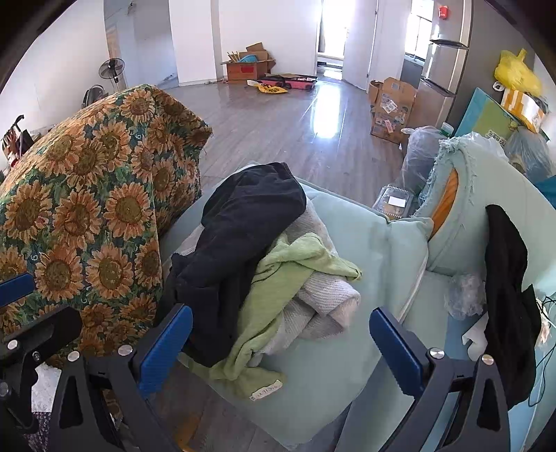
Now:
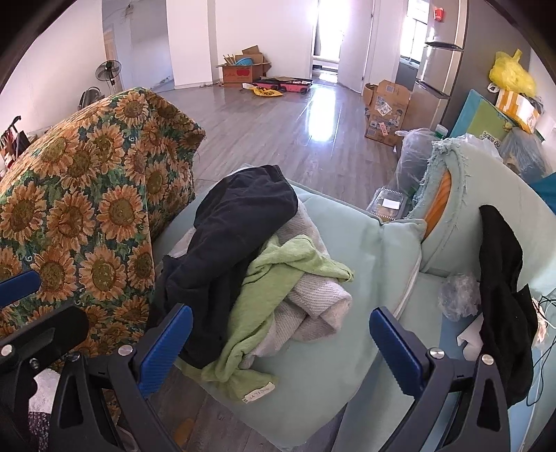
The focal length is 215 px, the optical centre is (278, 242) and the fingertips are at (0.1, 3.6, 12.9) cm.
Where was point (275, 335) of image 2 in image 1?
[284, 333]
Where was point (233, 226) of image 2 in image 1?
[242, 224]
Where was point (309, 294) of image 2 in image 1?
[319, 292]
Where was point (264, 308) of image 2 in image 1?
[273, 306]
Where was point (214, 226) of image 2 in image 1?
[224, 223]
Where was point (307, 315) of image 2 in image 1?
[316, 313]
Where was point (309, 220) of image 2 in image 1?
[317, 218]
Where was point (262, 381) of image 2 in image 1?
[270, 379]
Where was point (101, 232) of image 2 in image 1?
[108, 230]
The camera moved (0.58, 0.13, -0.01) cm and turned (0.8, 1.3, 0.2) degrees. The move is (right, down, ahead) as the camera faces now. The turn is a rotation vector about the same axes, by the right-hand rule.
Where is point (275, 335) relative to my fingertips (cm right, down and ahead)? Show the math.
In image 1: (284, 333)
Lens distortion: small
Without the rotation = (284, 333) rotated by (-0.8, -1.3, -0.2) degrees = (279, 337)
Shift in x = 279 − 275 = 4 px, too small to triangulate
Depth ≈ 23.6 cm
Right of the camera ≈ -0.4 cm
Down from the camera ≈ 10.9 cm
From the fingertips = (right, down, depth) − fingertips = (-0.4, 10.9, 23.6) − (0.1, 3.6, 12.9) = (-0.5, 7.3, 10.7) cm
Would closing now pinch that exact spot? no
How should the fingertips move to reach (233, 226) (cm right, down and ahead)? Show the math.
In image 1: (242, 224)
Lens distortion: small
Without the rotation = (242, 224) rotated by (-0.8, -1.3, -0.2) degrees = (237, 227)
Shift in x = 237 − 233 = 4 px, too small to triangulate
Depth ≈ 25.8 cm
Right of the camera ≈ -5.6 cm
Down from the camera ≈ -2.0 cm
From the fingertips = (right, down, depth) − fingertips = (-5.6, -2.0, 25.8) − (0.1, 3.6, 12.9) = (-5.7, -5.6, 12.9) cm
Would closing now pinch that exact spot? no
